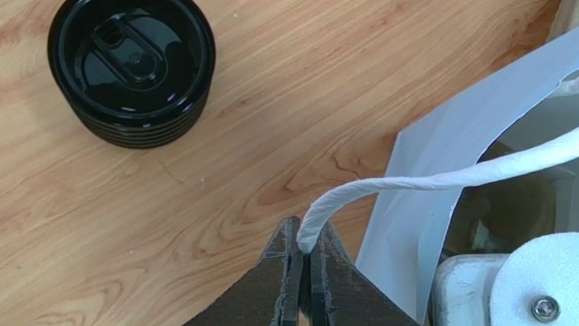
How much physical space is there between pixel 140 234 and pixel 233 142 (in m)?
0.088

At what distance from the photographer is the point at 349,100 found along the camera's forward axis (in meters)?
0.402

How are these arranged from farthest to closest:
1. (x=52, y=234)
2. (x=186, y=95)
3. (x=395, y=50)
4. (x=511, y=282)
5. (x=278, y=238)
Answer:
1. (x=395, y=50)
2. (x=52, y=234)
3. (x=186, y=95)
4. (x=511, y=282)
5. (x=278, y=238)

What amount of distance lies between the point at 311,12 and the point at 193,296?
0.222 meters

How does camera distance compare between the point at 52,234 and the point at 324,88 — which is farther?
the point at 324,88

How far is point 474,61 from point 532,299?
0.309m

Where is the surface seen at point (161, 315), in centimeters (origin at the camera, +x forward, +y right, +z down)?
(35.7, -8.3, 9.9)

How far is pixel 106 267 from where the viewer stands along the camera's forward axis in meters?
0.358

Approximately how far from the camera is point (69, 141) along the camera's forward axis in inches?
14.53

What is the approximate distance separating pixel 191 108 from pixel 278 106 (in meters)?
0.091

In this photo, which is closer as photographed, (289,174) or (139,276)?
(139,276)

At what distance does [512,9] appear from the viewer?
43.6 cm

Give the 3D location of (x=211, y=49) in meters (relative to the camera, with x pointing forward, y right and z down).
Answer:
(0.320, -0.045, -0.066)

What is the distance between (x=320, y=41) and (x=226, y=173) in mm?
121

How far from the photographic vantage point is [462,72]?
0.419m

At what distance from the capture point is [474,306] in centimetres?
15.9

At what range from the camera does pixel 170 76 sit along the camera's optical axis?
1.062 feet

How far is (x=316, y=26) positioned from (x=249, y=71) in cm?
6.2

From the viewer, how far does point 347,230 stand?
1.255ft

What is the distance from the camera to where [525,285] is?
0.488 ft

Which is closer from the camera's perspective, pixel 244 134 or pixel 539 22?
pixel 244 134

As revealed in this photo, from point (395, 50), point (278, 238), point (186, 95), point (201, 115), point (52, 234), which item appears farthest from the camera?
point (395, 50)

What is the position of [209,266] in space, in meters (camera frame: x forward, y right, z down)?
(0.367, -0.053, 0.069)
